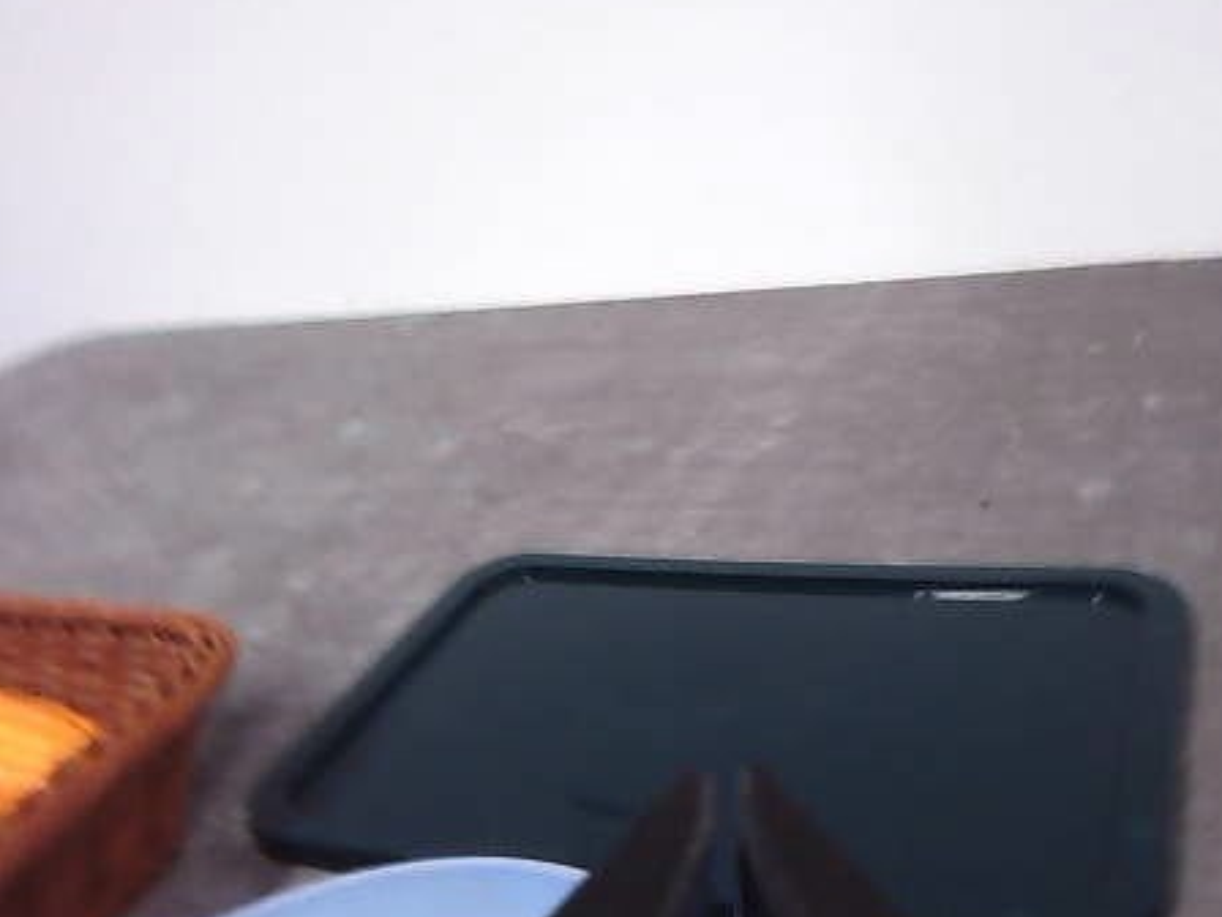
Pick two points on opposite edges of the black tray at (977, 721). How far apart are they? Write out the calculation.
Physical size ≈ 26.1 cm
Edge pixels: (326, 719), (1175, 775)
Size in pixels = √((1175 - 326)² + (775 - 719)²) = 851 px
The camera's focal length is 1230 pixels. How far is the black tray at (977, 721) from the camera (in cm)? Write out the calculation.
Distance = focal length × physical size / size in pixels = 1230 × 26.1 / 851 = 37.7 cm
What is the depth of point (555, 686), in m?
0.402
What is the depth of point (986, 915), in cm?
28.7
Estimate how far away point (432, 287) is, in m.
0.871
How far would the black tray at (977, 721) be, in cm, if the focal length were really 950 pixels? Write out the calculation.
Distance = focal length × physical size / size in pixels = 950 × 26.1 / 851 = 29.1 cm
